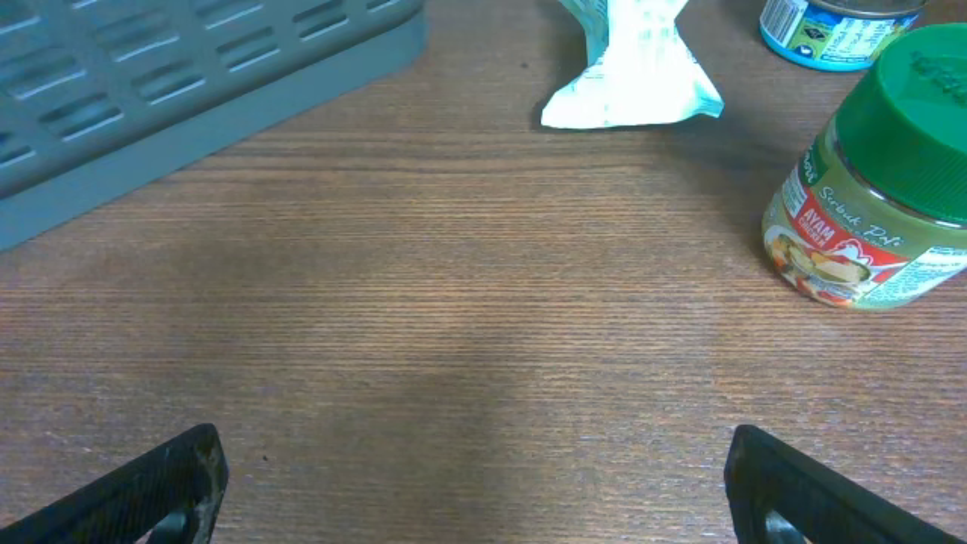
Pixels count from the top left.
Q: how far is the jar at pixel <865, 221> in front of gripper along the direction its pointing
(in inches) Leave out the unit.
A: 3.3
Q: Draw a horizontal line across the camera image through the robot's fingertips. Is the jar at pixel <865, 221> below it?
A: no
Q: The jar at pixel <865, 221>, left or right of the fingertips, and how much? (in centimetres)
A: right: 12.9
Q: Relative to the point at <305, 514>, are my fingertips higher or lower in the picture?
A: higher
